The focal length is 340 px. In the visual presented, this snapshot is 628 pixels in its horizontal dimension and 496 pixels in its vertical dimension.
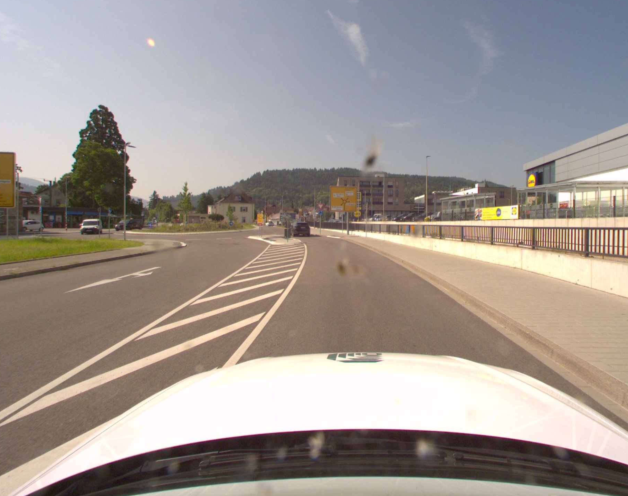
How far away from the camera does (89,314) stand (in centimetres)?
656

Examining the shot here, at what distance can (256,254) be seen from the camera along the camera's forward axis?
18584mm

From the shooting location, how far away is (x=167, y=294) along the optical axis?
8.22 meters

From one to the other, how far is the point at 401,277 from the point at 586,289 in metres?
4.42

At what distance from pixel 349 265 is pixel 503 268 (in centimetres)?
544

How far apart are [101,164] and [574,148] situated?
7916cm

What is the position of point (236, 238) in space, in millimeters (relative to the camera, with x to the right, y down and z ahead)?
(-7771, -1108, 35704)

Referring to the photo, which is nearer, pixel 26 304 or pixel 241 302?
pixel 241 302

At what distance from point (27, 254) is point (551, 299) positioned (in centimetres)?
2053

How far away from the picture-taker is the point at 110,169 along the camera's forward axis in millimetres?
74045

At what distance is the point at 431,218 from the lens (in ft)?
135

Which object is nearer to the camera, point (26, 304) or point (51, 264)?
point (26, 304)

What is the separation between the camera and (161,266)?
46.6 ft

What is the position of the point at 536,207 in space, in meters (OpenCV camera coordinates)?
(17.99, -3.22, 24.93)

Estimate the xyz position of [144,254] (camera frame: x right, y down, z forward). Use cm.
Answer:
(-957, 27, 2054)

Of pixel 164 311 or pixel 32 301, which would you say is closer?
pixel 164 311

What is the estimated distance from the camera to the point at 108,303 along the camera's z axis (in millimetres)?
7439

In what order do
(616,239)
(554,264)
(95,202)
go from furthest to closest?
(95,202)
(616,239)
(554,264)

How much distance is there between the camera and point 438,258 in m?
13.2

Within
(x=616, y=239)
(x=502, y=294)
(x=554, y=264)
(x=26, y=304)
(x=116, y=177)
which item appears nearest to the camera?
(x=502, y=294)

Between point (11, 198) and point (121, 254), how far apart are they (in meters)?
11.8

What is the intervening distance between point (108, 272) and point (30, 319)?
22.4 feet

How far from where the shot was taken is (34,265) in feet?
45.8
